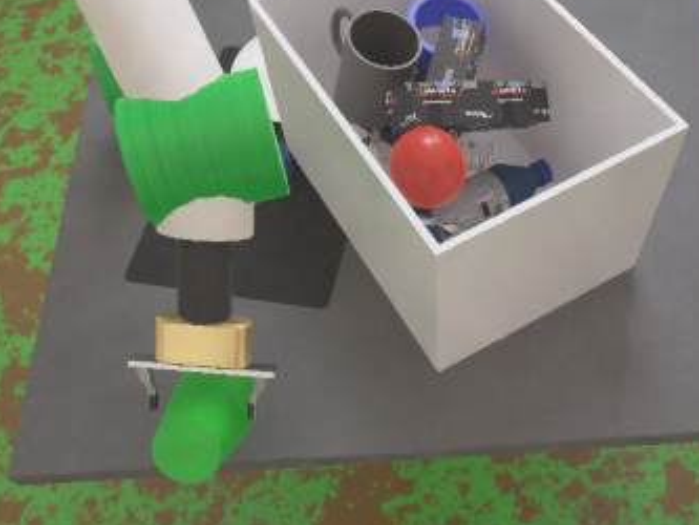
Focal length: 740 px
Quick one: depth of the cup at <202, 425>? 24.8 inches
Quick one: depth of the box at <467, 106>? 29.7 inches
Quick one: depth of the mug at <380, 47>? 32.2 inches
